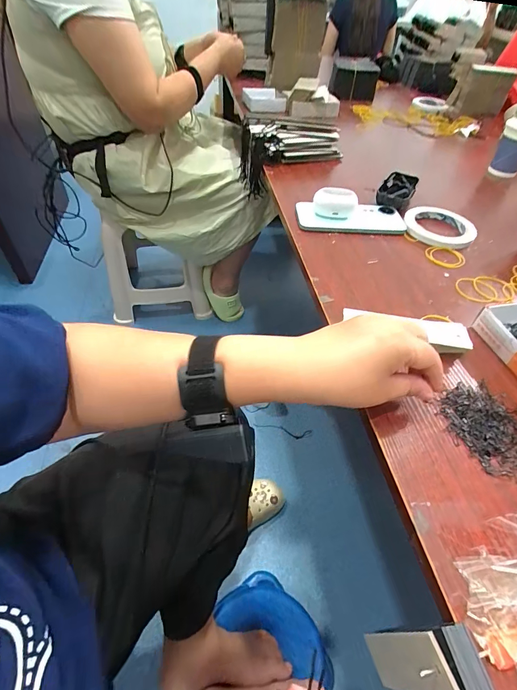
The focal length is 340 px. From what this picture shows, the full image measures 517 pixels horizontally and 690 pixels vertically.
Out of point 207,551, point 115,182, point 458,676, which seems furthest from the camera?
point 115,182

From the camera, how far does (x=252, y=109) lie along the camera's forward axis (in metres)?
0.88

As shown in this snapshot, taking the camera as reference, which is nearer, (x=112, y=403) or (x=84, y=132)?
(x=112, y=403)

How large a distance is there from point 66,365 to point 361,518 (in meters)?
0.82

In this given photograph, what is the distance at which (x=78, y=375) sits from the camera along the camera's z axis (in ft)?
0.87

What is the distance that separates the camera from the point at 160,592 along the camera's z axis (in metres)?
0.38

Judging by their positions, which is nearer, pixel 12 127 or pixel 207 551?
pixel 207 551

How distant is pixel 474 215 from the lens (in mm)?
769

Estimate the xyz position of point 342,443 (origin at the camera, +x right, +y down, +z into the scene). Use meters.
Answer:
(0.247, 0.287, 1.004)

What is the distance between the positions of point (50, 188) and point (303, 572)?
1315mm

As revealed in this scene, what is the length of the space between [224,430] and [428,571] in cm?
16.8

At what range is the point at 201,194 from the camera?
3.140 ft

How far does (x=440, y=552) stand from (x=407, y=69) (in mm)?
1589

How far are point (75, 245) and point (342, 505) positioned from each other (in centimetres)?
118.7

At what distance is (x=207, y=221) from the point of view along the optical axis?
1027 millimetres

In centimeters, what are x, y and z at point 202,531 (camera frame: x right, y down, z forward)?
(-6.4, 21.4, 39.5)

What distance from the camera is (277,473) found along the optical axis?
3.312 feet

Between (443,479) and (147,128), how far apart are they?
3.345 ft

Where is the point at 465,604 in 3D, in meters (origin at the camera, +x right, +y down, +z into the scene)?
(0.126, 0.157, 0.208)

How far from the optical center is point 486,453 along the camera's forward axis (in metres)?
0.28

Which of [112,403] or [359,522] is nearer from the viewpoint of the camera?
[112,403]

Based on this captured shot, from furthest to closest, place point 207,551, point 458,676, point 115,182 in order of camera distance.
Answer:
point 115,182 → point 207,551 → point 458,676

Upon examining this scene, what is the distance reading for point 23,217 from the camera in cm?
125.3
